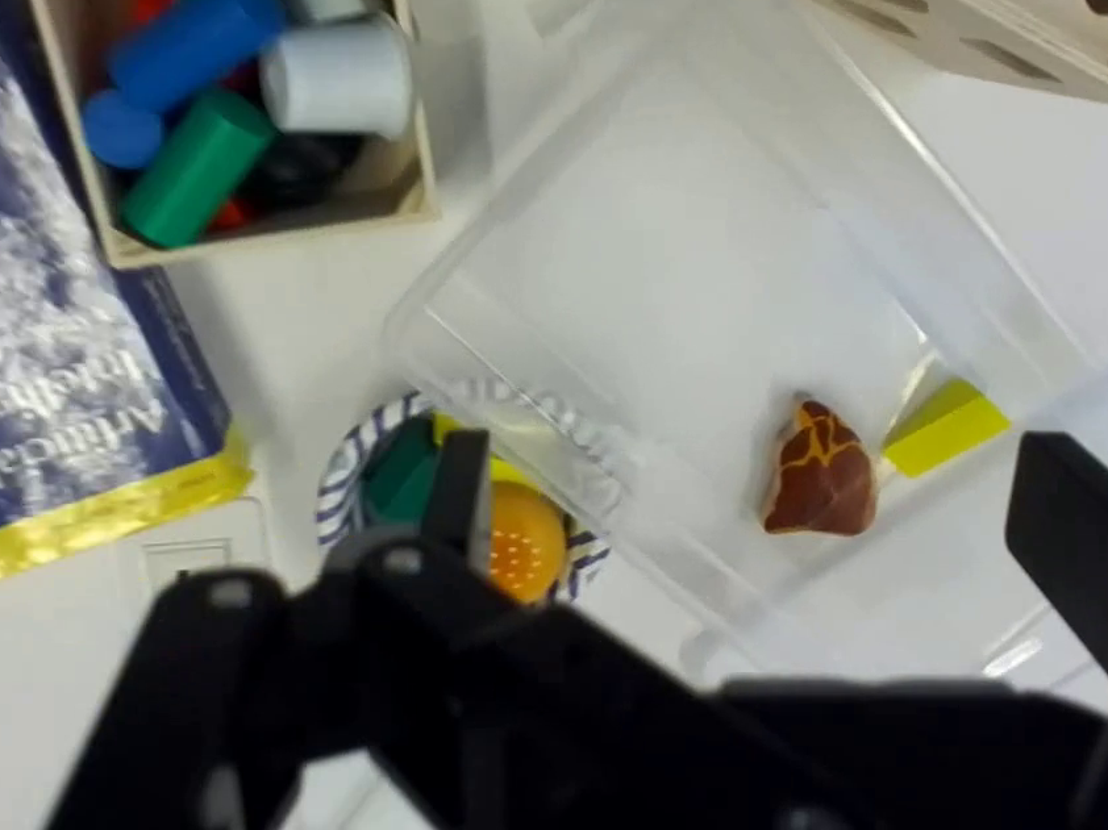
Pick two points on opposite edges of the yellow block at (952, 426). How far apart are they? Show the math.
Physical span ≈ 5.9 cm
Endpoints: (903, 471), (984, 398)
Span in the image = √((984 − 903)² + (471 − 398)²) = 109 px
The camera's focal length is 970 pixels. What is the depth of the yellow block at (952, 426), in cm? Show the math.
Depth = focal length × physical span / span in the image = 970 × 5.9 / 109 = 52.5 cm
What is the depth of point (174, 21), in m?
0.338
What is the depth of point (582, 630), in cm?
9.5
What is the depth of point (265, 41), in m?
0.344
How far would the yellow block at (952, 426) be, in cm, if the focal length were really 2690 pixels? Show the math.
Depth = focal length × physical span / span in the image = 2690 × 5.9 / 109 = 145.6 cm
